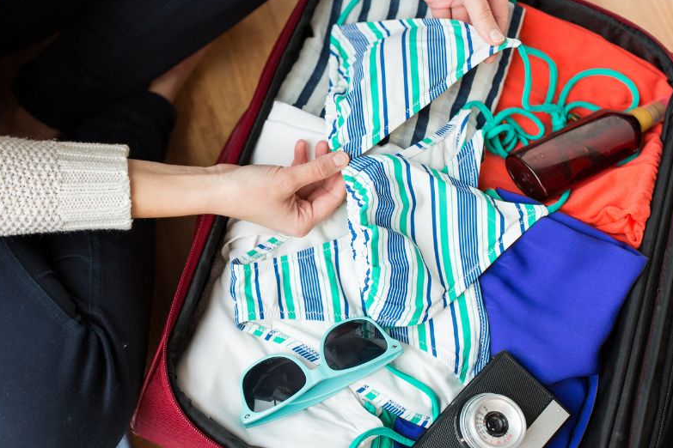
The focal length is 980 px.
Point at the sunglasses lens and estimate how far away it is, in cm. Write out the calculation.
Position in the image: (353, 345)
Edge pixels: (323, 354), (384, 336)
Size in pixels = sqrt((384 - 323)^2 + (354 - 336)^2) = 64 px
Physical size ≈ 5.6 cm
Depth = focal length * physical size / size in pixels = 980 * 5.6 / 64 = 85.8 cm
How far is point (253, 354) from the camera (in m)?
0.888
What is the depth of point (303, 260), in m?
0.902
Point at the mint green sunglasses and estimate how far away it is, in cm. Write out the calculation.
Position in the image: (320, 382)
Edge pixels: (241, 413), (387, 336)
Size in pixels = sqrt((387 - 241)^2 + (413 - 336)^2) = 165 px
Physical size ≈ 14.6 cm
Depth = focal length * physical size / size in pixels = 980 * 14.6 / 165 = 86.7 cm
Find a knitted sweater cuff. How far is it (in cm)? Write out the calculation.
Position in the image: (94, 186)
Edge pixels: (85, 143), (100, 228)
Size in pixels = sqrt((100 - 85)^2 + (228 - 143)^2) = 86 px
Physical size ≈ 7.2 cm
Depth = focal length * physical size / size in pixels = 980 * 7.2 / 86 = 82.0 cm
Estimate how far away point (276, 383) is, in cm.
87.1
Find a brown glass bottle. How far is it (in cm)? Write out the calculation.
Position in the image: (580, 149)
Edge pixels: (515, 181), (664, 109)
Size in pixels = sqrt((664 - 515)^2 + (181 - 109)^2) = 165 px
Physical size ≈ 15.7 cm
Depth = focal length * physical size / size in pixels = 980 * 15.7 / 165 = 93.2 cm
